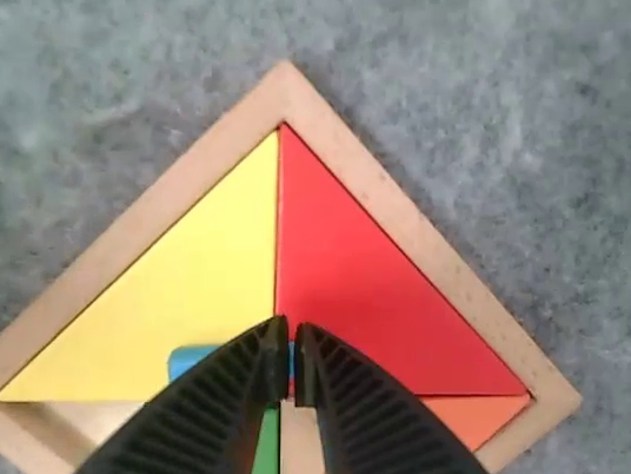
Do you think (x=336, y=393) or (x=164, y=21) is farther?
(x=164, y=21)

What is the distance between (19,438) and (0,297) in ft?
0.12

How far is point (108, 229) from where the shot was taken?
128 mm

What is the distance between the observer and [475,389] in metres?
0.14

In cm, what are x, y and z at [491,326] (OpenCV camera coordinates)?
(4.6, 2.3, 14.0)

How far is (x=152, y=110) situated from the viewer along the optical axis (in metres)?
0.13

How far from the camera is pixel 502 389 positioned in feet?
0.48

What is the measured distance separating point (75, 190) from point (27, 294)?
0.03m

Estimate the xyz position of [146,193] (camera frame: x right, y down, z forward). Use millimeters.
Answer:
(-40, -10, 127)

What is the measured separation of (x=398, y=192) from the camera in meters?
0.13

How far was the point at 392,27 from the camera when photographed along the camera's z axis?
130 millimetres

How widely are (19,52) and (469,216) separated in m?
0.12

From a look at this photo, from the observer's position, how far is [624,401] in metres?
0.16

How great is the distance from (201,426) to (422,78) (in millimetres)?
95

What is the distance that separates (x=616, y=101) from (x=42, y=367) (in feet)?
0.53

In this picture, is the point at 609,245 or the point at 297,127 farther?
the point at 609,245

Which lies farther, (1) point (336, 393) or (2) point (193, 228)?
(2) point (193, 228)

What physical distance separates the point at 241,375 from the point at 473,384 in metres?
0.07

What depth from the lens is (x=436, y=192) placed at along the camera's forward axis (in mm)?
140

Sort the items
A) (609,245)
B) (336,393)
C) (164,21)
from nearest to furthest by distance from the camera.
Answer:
1. (336,393)
2. (164,21)
3. (609,245)

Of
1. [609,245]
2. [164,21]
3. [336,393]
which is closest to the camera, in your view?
[336,393]

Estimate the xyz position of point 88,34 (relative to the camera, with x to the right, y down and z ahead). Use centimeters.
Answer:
(-5.2, -4.7, 12.5)

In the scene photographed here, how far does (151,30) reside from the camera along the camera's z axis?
0.412ft
